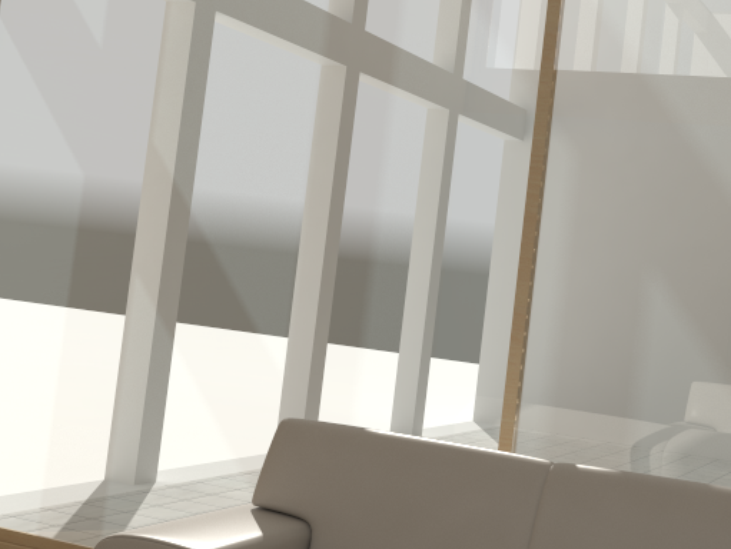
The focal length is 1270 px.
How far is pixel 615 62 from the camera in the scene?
4321mm

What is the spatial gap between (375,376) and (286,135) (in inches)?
39.4

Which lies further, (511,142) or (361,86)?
(361,86)

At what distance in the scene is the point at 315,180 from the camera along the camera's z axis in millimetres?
4870

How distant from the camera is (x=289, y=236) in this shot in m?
4.91

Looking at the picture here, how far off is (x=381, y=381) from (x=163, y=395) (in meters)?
0.95

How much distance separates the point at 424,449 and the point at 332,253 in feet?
4.25

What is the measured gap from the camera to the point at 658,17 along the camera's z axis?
14.0ft

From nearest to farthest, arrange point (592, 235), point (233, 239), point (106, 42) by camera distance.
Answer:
point (592, 235) < point (233, 239) < point (106, 42)

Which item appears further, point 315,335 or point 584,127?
point 315,335

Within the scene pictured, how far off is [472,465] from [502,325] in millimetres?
966

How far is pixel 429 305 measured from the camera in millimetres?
4630

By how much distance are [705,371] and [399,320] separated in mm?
1147

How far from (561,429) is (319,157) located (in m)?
1.39

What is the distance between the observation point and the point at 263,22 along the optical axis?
5.01 meters

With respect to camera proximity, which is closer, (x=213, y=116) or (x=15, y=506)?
(x=213, y=116)

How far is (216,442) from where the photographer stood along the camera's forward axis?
501 cm

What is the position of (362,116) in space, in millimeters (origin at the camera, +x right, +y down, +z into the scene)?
(-10, -597, 4791)

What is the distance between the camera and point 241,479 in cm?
495

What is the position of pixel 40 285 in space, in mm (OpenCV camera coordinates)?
(-1332, 39, 5433)

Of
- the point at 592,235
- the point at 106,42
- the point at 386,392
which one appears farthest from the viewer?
the point at 106,42

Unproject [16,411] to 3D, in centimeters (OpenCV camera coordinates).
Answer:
(-143, 56, 545)

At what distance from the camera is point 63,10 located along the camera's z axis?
5.46 m
